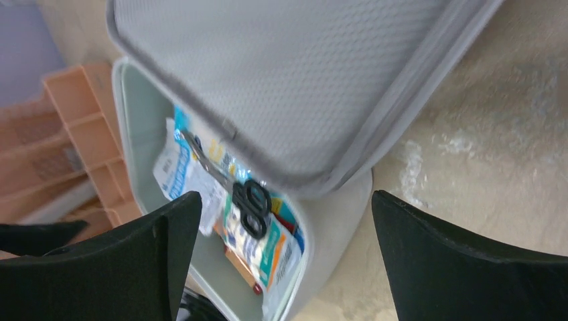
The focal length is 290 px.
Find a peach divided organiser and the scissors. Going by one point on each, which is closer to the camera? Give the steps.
Peach divided organiser: pixel (78, 87), depth ≈ 49.1 cm
Scissors: pixel (251, 195), depth ≈ 25.7 cm
Depths: 25.7 < 49.1
Closer: scissors
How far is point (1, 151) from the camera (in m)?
0.599
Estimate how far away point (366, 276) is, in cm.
27.2
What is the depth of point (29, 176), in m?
0.640
